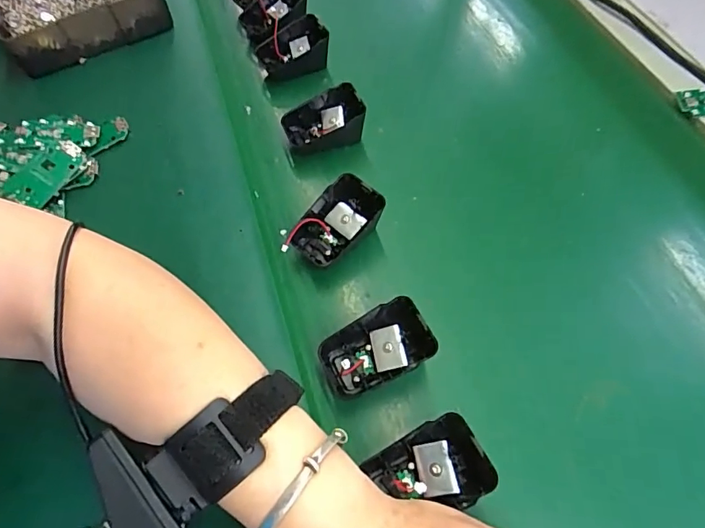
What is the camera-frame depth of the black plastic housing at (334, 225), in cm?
35.5
